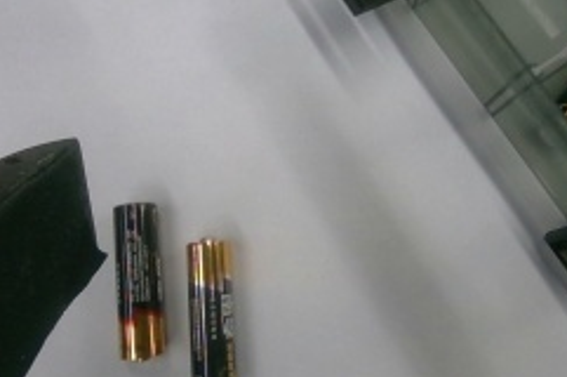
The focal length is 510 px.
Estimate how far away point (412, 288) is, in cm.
17.1
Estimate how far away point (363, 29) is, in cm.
18.8
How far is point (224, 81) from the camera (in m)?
0.185
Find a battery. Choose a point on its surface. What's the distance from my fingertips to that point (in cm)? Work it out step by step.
Where the fingertips would meet: at (347, 194), depth ≈ 11.2 cm
Battery: at (210, 253), depth ≈ 16.3 cm
Ahead = object depth - fingertip depth = 16.3 - 11.2 = 5.1 cm
Right of the fingertips ≈ -4.0 cm
Down from the fingertips ≈ 2.2 cm
Distance = √(ahead² + right² + down²) = √(5.1² + (-4.0)² + 2.2²) = 6.8 cm
